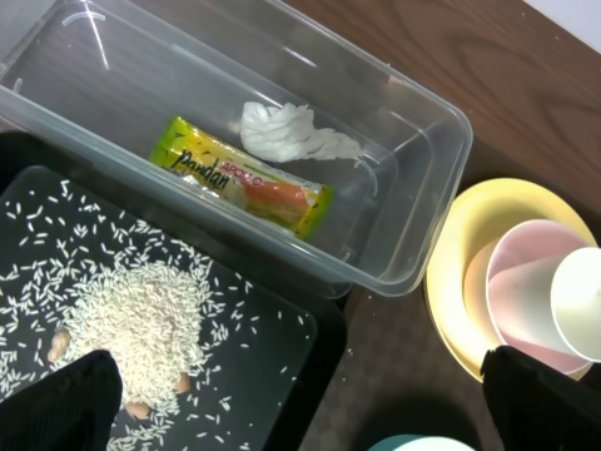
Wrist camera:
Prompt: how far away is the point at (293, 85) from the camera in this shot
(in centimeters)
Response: approximately 33 centimeters

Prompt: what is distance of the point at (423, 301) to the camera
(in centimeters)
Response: approximately 34 centimeters

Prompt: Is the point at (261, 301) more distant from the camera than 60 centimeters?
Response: no

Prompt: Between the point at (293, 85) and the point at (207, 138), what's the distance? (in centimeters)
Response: approximately 8 centimeters

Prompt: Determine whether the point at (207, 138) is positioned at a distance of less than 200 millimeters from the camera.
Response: no

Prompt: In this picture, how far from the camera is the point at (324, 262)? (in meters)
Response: approximately 0.23 meters

